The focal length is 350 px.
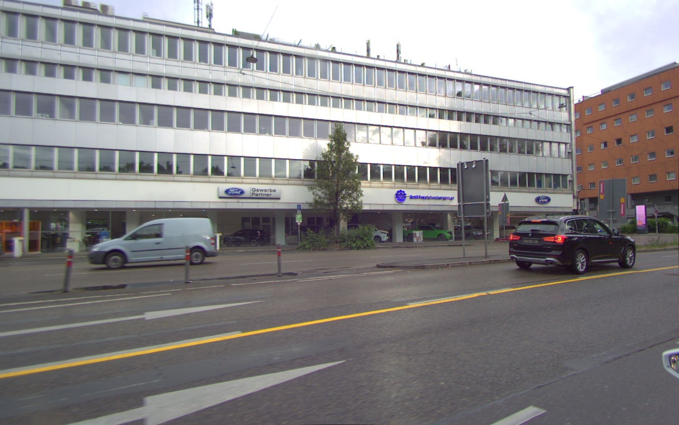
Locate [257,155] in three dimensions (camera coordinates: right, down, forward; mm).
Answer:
(-7016, -4744, 28934)

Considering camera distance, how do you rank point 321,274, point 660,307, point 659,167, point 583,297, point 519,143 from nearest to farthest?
1. point 660,307
2. point 583,297
3. point 321,274
4. point 519,143
5. point 659,167

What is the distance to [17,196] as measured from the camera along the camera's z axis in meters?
23.4

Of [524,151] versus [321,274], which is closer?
[321,274]

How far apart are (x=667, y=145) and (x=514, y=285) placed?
78.4m

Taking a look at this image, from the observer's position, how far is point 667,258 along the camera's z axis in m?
13.0

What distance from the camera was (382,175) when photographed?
38.9 meters

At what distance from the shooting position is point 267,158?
32.3 meters

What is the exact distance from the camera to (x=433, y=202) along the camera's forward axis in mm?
33971

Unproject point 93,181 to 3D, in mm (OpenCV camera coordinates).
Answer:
(-17695, -2267, 24814)

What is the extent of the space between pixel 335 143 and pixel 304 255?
14.0m

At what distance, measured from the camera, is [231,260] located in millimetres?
14039

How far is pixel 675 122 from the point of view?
61.3 metres

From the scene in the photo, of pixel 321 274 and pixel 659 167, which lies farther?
pixel 659 167

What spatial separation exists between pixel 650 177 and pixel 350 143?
6602cm

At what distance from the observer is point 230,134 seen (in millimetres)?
27994

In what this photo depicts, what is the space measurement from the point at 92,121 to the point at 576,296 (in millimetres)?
30006

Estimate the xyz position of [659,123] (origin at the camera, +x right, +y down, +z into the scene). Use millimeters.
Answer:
(58001, -15987, 63588)

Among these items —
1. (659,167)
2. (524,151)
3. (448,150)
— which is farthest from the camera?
(659,167)

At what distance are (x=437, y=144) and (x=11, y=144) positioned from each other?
33.9 meters

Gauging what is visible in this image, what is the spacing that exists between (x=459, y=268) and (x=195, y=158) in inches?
980

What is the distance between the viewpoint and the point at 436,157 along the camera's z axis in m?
34.3

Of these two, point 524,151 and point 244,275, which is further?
point 524,151
